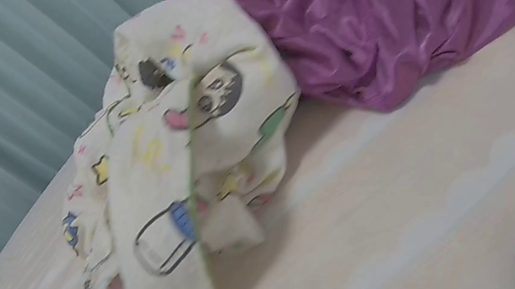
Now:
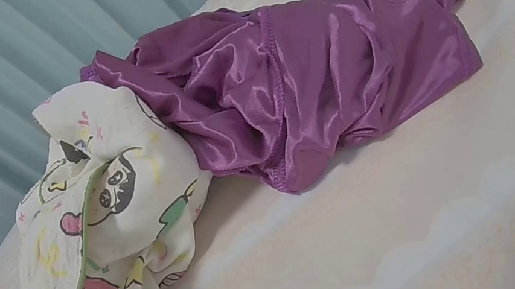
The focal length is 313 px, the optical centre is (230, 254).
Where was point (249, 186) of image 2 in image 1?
[335, 109]
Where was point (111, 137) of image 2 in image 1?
[219, 40]
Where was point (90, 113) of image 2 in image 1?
[187, 24]
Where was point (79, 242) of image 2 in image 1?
[186, 136]
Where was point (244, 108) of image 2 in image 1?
[335, 34]
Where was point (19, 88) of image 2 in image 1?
[30, 81]
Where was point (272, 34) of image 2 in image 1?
out of view
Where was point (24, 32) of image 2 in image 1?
[37, 25]
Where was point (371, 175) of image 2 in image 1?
[458, 90]
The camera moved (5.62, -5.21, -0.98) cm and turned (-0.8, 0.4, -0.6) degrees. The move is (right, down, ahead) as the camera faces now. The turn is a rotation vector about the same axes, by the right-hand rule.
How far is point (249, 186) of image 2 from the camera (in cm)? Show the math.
Match in image 1: (335, 109)
Lens distortion: too large to triangulate
Depth by eye ≈ 20.9 cm
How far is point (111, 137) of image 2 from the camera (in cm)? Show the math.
Match in image 1: (219, 40)
Lens distortion: too large to triangulate
Depth by eye ≈ 15.1 cm
